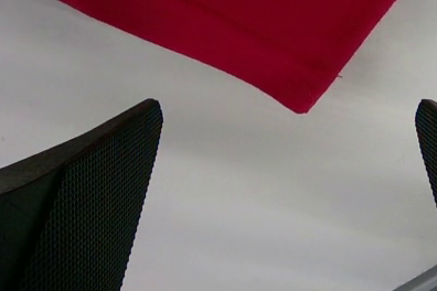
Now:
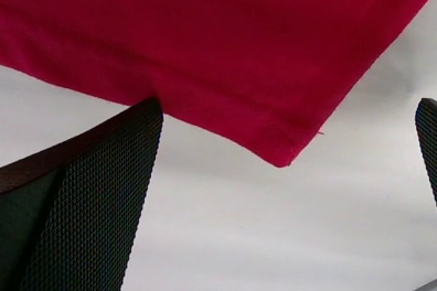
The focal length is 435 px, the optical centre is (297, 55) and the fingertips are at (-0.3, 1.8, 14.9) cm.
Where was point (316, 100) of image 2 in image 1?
[335, 44]
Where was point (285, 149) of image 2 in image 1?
[304, 94]
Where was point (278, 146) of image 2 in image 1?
[297, 90]
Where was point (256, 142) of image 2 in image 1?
[275, 86]
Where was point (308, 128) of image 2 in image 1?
[327, 72]
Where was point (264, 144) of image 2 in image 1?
[283, 89]
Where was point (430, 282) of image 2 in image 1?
[435, 266]
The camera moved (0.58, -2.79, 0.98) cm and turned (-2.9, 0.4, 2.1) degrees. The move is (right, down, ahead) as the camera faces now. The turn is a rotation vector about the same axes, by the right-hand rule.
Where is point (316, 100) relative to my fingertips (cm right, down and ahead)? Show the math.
In image 1: (335, 44)
Lens distortion: small
Without the rotation = (335, 44) rotated by (2.9, -0.4, -2.1) degrees = (331, 21)
Shift in y = 21 - 100 = -79 px
Pixels from centre = 21 - 55 = -34 px
Depth = (focal length · move down - pixels from centre · move ahead) / shift = (435 · (-2.79) - (-34) · 0.98) / (-79) = (-1213.65 - (-33.32)) / (-79) = -1180.33 / (-79) = 14.9 cm
Right of the camera = (x - centre x) · depth / focal length = (316 - 297) · 14.9 / 435 = 0.7 cm
Down from the camera = (y - centre y) · depth / focal length = (100 - 55) · 14.9 / 435 = 1.5 cm
Offset = (right, down, depth) - fingertips = (0.7, 1.5, 14.9) - (-0.3, 1.8, 14.9) = (1.0, -0.3, 0.0) cm
Between the fingers? yes
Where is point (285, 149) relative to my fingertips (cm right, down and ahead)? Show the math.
In image 1: (304, 94)
Lens distortion: small
Without the rotation = (304, 94) rotated by (2.9, -0.4, -2.1) degrees = (302, 72)
Shift in y = 72 - 149 = -77 px
Pixels from centre = 72 - 55 = 17 px
Depth = (focal length · move down - pixels from centre · move ahead) / shift = (435 · (-2.79) - 17 · 0.98) / (-77) = (-1213.65 - 16.66) / (-77) = -1230.31 / (-77) = 16.0 cm
Right of the camera = (x - centre x) · depth / focal length = (285 - 297) · 16.0 / 435 = -0.4 cm
Down from the camera = (y - centre y) · depth / focal length = (149 - 55) · 16.0 / 435 = 3.5 cm
Offset = (right, down, depth) - fingertips = (-0.4, 3.5, 16.0) - (-0.3, 1.8, 14.9) = (-0.1, 1.7, 1.1) cm
Between the fingers? no
